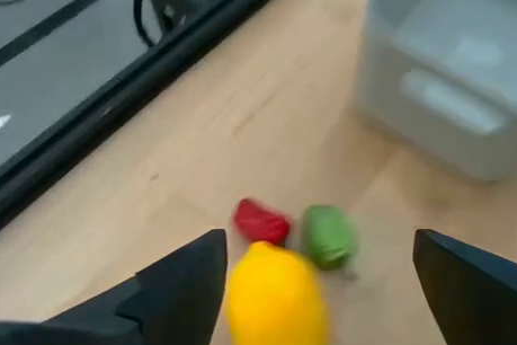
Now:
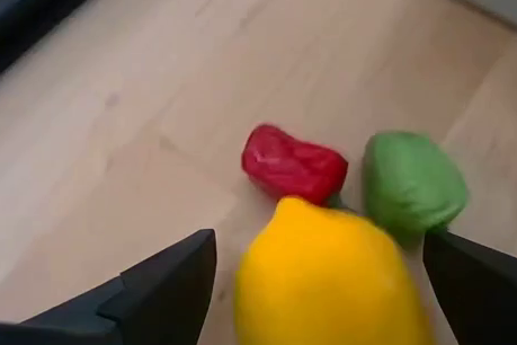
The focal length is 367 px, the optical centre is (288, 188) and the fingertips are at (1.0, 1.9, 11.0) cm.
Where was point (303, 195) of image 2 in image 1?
[266, 240]
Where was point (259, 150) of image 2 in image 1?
[242, 214]
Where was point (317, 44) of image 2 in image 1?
[280, 146]
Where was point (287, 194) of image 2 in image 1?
[256, 240]
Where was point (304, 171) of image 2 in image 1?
[267, 227]
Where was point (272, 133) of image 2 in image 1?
[250, 204]
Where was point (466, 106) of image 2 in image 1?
[367, 189]
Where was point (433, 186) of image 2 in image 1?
[336, 239]
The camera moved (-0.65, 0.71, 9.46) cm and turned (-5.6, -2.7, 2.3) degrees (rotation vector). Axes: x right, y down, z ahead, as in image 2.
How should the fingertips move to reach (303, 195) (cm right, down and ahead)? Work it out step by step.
Match in image 1: (266, 240)
Lens distortion: small
With the camera's turn undone = (266, 240) rotated by (5.6, 2.7, -2.3) degrees = (285, 204)
Shift in x = 285 - 303 = -18 px
Pixels from centre = 285 - 288 = -3 px
Depth = (focal length * move right - pixels from centre * move ahead) / shift = (367 * (-0.65) - (-3) * 9.46) / (-18) = (-238.55 - (-28.38)) / (-18) = -210.17 / (-18) = 11.7 cm
Right of the camera = (x - centre x) * depth / focal length = (303 - 288) * 11.7 / 367 = 0.5 cm
Down from the camera = (y - centre y) * depth / focal length = (195 - 188) * 11.7 / 367 = 0.2 cm
From the fingertips = (right, down, depth) - fingertips = (0.5, 0.2, 11.7) - (1.0, 1.9, 11.0) = (-0.5, -1.7, 0.7) cm
Between the fingers? maybe
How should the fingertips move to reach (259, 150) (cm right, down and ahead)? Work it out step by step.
Match in image 1: (242, 214)
Lens distortion: small
With the camera's turn undone = (242, 214) rotated by (5.6, 2.7, -2.3) degrees = (260, 180)
Shift in y = 180 - 150 = 30 px
Pixels from centre = 180 - 188 = -8 px
Depth = (focal length * move down - pixels from centre * move ahead) / shift = (367 * 0.71 - (-8) * 9.46) / 30 = (260.57 - (-75.68)) / 30 = 336.25 / 30 = 11.2 cm
Right of the camera = (x - centre x) * depth / focal length = (259 - 288) * 11.2 / 367 = -0.9 cm
Down from the camera = (y - centre y) * depth / focal length = (150 - 188) * 11.2 / 367 = -1.2 cm
From the fingertips = (right, down, depth) - fingertips = (-0.9, -1.2, 11.2) - (1.0, 1.9, 11.0) = (-1.9, -3.1, 0.2) cm
Between the fingers? no
